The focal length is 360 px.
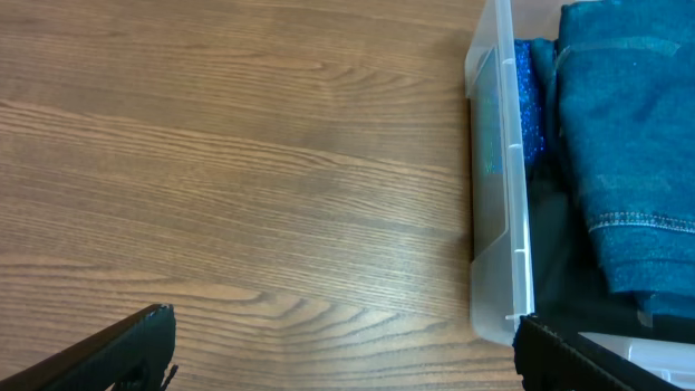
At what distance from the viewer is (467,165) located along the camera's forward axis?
41.2cm

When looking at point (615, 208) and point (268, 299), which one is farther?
point (268, 299)

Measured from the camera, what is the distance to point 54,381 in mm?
57

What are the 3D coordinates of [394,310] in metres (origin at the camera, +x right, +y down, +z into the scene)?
(0.046, 0.111, 0.352)

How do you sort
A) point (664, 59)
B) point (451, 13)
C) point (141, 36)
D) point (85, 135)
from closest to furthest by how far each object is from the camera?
point (664, 59)
point (85, 135)
point (141, 36)
point (451, 13)

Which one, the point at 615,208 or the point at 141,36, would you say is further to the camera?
the point at 141,36

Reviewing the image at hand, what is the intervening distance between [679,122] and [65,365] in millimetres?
427

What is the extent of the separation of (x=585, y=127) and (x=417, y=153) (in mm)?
164

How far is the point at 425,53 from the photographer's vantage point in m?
0.47

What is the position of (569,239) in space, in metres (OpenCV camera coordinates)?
(0.181, 0.036, 0.293)

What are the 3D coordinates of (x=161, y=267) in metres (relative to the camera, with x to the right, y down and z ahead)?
(-0.183, 0.071, 0.355)

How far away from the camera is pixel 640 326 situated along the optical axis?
0.931 ft

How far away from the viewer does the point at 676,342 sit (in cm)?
27.6

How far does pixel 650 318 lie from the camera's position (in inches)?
11.11

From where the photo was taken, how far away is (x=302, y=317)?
1.132 feet

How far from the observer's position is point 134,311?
34.0 cm

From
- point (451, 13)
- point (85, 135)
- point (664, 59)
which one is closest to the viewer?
point (664, 59)

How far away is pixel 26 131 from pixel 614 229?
1.893ft

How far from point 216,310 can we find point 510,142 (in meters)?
0.30

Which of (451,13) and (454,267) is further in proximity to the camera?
(451,13)

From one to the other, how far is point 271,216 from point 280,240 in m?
0.03

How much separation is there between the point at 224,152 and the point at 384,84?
0.680ft

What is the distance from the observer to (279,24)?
0.47 meters
